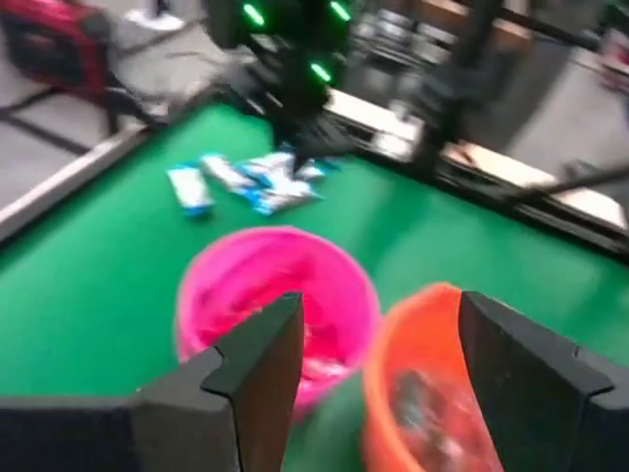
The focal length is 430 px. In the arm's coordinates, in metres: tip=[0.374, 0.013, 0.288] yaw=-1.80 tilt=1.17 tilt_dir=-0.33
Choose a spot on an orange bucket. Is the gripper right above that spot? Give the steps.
Orange bucket: pixel (430, 380)
Going straight down, the gripper lands: below the picture
Offset right in the picture ≈ 0.102 m
Offset up in the picture ≈ 0.102 m
Picture right, in the arm's axes = (cos(yaw), sin(yaw)) = (cos(-1.80), sin(-1.80)) = (-0.227, -0.974)
Picture up, in the arm's axes = (-sin(yaw), cos(yaw)) = (0.974, -0.227)
Move = offset right × picture right + offset up × picture up = 0.102 × (-0.227, -0.974) + 0.102 × (0.974, -0.227) = (0.076, -0.123) m
New position = tip + move = (0.374, 0.013) + (0.076, -0.123) = (0.450, -0.110) m
Distance to move = √(0.076² + (-0.123)²) = 0.145 m
Lined up (within 0.02 m)? 0.145 ≥ 0.02, so no
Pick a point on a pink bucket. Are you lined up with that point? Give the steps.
Pink bucket: pixel (241, 273)
Going straight down, the gripper lands: below the picture
Offset right in the picture ≈ -0.061 m
Offset up in the picture ≈ 0.185 m
Picture right, in the arm's axes = (cos(yaw), sin(yaw)) = (cos(-1.80), sin(-1.80)) = (-0.227, -0.974)
Picture up, in the arm's axes = (-sin(yaw), cos(yaw)) = (0.974, -0.227)
Move = offset right × picture right + offset up × picture up = -0.061 × (-0.227, -0.974) + 0.185 × (0.974, -0.227) = (0.194, 0.017) m
New position = tip + move = (0.374, 0.013) + (0.194, 0.017) = (0.568, 0.030) m
Distance to move = √(0.194² + 0.017²) = 0.195 m
Lined up (within 0.02 m)? 0.195 ≥ 0.02, so no
